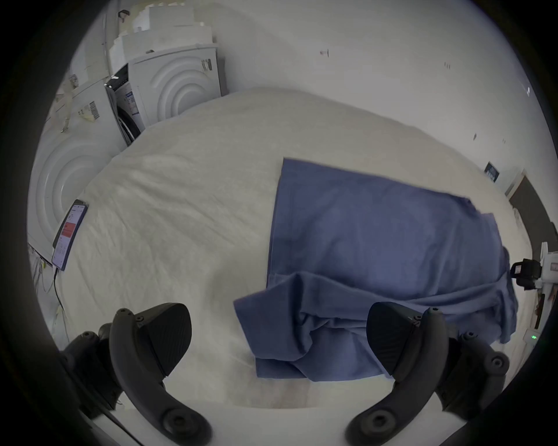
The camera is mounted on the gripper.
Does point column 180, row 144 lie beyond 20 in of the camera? Nope
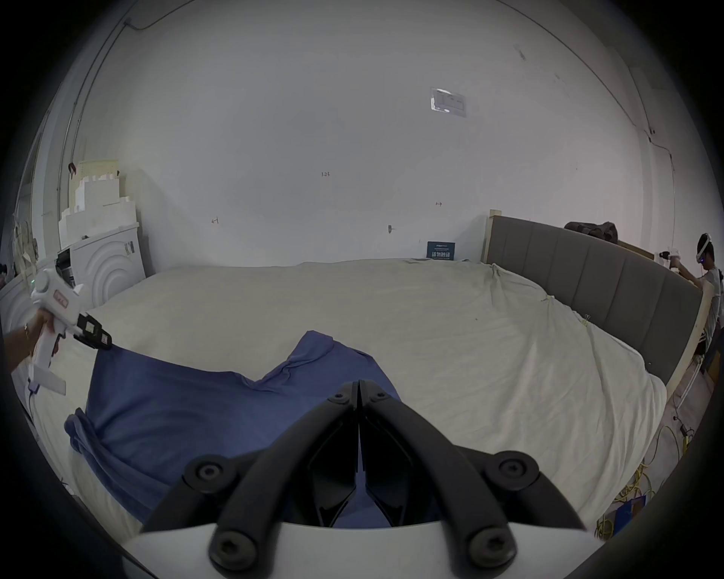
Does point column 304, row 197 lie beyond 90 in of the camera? Nope
